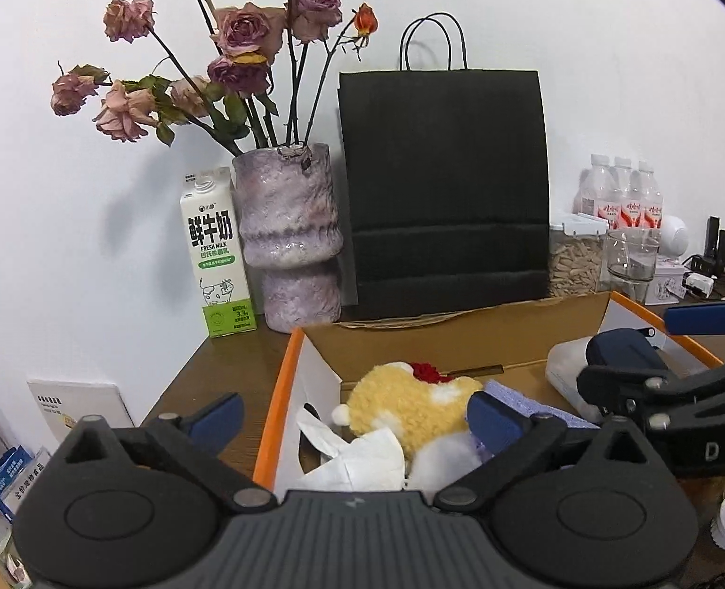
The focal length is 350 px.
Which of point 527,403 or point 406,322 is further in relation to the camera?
point 406,322

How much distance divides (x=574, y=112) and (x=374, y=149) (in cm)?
38.1

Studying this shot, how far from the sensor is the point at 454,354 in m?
0.329

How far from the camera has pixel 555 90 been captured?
45.1 cm

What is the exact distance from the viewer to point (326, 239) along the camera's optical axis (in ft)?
1.429

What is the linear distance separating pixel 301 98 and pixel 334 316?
33.3 cm

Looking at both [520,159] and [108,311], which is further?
[108,311]

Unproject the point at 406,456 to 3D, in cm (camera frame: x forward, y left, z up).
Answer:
(20.3, -2.8, -10.1)

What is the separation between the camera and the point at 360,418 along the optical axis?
0.723 ft

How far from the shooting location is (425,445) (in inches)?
7.75

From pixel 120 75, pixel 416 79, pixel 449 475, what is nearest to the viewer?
pixel 449 475

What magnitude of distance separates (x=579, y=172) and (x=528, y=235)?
22.5 centimetres

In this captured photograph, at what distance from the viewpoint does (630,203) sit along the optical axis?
0.460 meters

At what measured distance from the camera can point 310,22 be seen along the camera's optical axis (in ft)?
0.928

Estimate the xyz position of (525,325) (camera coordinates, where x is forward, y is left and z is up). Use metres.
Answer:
(0.321, -0.161, -0.029)

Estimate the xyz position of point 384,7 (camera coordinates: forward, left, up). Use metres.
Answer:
(0.415, -0.037, 0.451)

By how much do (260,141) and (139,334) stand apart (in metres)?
0.484

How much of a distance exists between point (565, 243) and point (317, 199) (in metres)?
0.339

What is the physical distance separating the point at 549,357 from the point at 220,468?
0.305 metres

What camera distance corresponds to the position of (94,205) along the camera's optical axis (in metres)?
0.520

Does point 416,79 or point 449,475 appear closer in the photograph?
point 449,475

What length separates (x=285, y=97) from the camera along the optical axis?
18.28 inches

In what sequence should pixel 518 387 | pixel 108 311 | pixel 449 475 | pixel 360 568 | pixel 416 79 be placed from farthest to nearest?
1. pixel 108 311
2. pixel 416 79
3. pixel 518 387
4. pixel 449 475
5. pixel 360 568
